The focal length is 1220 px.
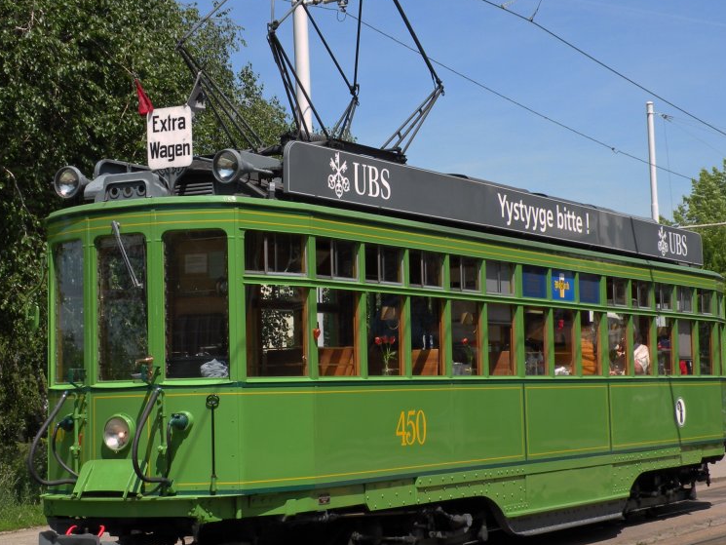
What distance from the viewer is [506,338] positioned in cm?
1115

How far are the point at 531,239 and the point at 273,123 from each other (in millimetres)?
23721

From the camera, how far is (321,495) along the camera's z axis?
896cm

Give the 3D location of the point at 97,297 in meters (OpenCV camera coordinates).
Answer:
(-1.96, 0.19, 9.00)

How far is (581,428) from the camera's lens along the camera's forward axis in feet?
40.0

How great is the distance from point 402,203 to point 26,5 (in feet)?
25.3

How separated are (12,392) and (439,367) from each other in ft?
39.1

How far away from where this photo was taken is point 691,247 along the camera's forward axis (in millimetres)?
15572

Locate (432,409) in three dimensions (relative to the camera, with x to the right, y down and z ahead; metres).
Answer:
(0.57, 1.14, 10.10)

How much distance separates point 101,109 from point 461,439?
27.7 feet

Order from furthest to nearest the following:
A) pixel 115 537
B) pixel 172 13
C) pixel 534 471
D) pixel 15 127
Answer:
1. pixel 172 13
2. pixel 15 127
3. pixel 534 471
4. pixel 115 537

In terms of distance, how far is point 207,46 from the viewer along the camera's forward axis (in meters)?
28.3

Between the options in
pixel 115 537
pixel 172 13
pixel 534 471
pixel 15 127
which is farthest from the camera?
pixel 172 13

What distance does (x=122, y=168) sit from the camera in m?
9.94

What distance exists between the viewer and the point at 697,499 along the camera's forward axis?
1634 cm

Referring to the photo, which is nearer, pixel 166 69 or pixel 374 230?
pixel 374 230

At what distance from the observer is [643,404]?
1345cm

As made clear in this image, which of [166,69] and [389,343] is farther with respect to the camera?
[166,69]

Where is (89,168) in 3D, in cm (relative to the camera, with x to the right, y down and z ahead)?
(-381, -145, 1688)

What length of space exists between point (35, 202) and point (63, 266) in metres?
7.49

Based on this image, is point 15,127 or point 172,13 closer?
point 15,127

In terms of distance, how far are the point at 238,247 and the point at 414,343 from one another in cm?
202

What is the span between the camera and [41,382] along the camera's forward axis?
19.8 meters
